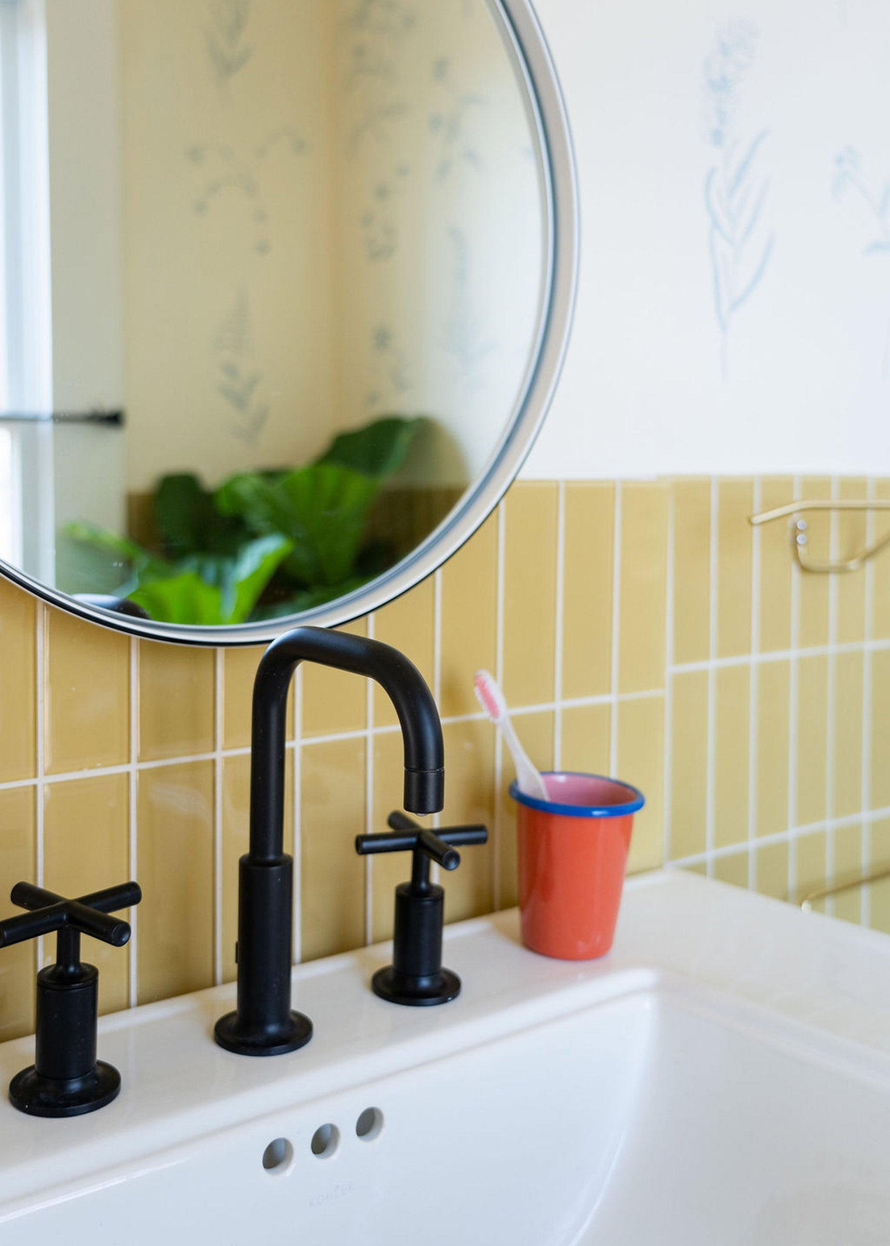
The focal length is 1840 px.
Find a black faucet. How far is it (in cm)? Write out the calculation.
Pixel: (267, 821)
Opposite edges: (241, 1053), (364, 638)
Size in pixels = sqrt((364 - 241)**2 + (1053 - 638)**2) = 433 px
Physical size ~ 21.6 cm
Distance = focal length * physical size / size in pixels = 1840 * 21.6 / 433 = 91.8 cm
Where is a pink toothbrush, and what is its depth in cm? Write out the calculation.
Pixel: (509, 734)
Opposite edges: (477, 671), (540, 799)
Size in pixels = sqrt((540 - 477)**2 + (799 - 671)**2) = 143 px
Physical size ~ 8.1 cm
Distance = focal length * physical size / size in pixels = 1840 * 8.1 / 143 = 104.2 cm
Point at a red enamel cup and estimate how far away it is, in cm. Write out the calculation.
Pixel: (572, 863)
Opposite edges: (562, 960), (582, 775)
Size in pixels = sqrt((582 - 562)**2 + (960 - 775)**2) = 186 px
Physical size ~ 10.4 cm
Distance = focal length * physical size / size in pixels = 1840 * 10.4 / 186 = 102.9 cm
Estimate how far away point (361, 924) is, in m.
1.052
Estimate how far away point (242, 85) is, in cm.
96.7
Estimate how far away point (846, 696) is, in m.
1.369
